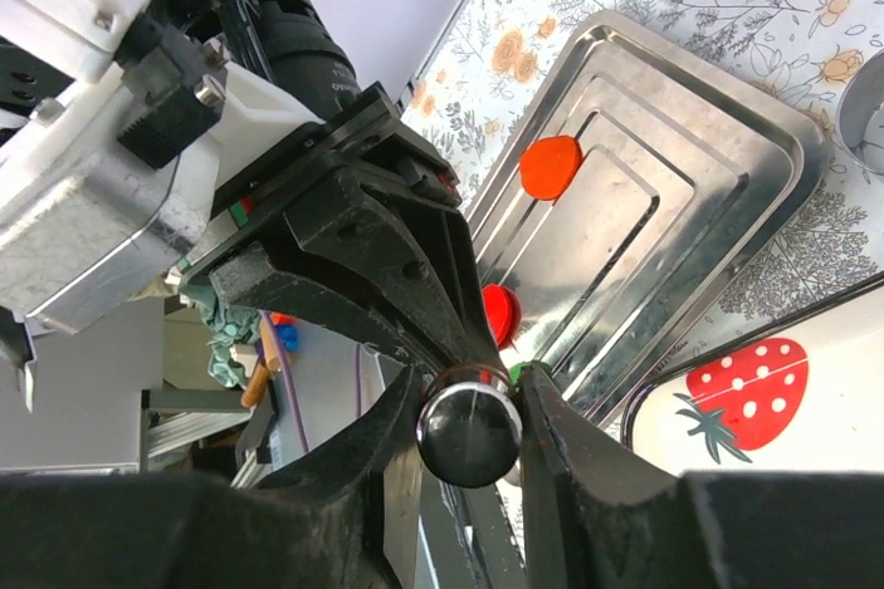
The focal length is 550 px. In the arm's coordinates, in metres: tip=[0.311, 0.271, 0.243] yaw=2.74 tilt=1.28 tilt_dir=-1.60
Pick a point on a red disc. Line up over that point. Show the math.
Red disc: pixel (502, 302)
Spot straight below the gripper: (810, 401)
Gap right in the picture ≈ -0.241 m
Gap up in the picture ≈ 0.101 m
Picture right, in the arm's axes = (cos(yaw), sin(yaw)) = (cos(2.74), sin(2.74)) = (-0.920, 0.391)
Picture up, in the arm's axes = (-sin(yaw), cos(yaw)) = (-0.391, -0.920)
Move = gap right × picture right + gap up × picture up = -0.241 × (-0.920, 0.391) + 0.101 × (-0.391, -0.920) = (0.182, -0.187) m
Goal = tip + move = (0.311, 0.271) + (0.182, -0.187) = (0.493, 0.084) m
Length of the move = √(0.182² + (-0.187)²) = 0.261 m
Lined up before the move (within 0.02 m)? 0.261 ≥ 0.02, so no
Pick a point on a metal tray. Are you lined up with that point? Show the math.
Metal tray: pixel (616, 260)
Spot straight below the gripper: (810, 401)
Gap right in the picture ≈ -0.121 m
Gap up in the picture ≈ 0.111 m
Picture right, in the arm's axes = (cos(yaw), sin(yaw)) = (cos(2.74), sin(2.74)) = (-0.920, 0.391)
Picture up, in the arm's axes = (-sin(yaw), cos(yaw)) = (-0.391, -0.920)
Move = gap right × picture right + gap up × picture up = -0.121 × (-0.920, 0.391) + 0.111 × (-0.391, -0.920) = (0.068, -0.149) m
Goal = tip + move = (0.311, 0.271) + (0.068, -0.149) = (0.379, 0.122) m
Length of the move = √(0.068² + (-0.149)²) = 0.164 m
Lined up (within 0.02 m)? 0.164 ≥ 0.02, so no
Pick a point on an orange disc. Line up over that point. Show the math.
Orange disc: pixel (550, 162)
Spot straight below the gripper: (810, 401)
Gap right in the picture ≈ -0.177 m
Gap up in the picture ≈ 0.214 m
Picture right, in the arm's axes = (cos(yaw), sin(yaw)) = (cos(2.74), sin(2.74)) = (-0.920, 0.391)
Picture up, in the arm's axes = (-sin(yaw), cos(yaw)) = (-0.391, -0.920)
Move = gap right × picture right + gap up × picture up = -0.177 × (-0.920, 0.391) + 0.214 × (-0.391, -0.920) = (0.079, -0.266) m
Goal = tip + move = (0.311, 0.271) + (0.079, -0.266) = (0.390, 0.005) m
Length of the move = √(0.079² + (-0.266)²) = 0.277 m
Lined up before the move (within 0.02 m)? 0.277 ≥ 0.02, so no
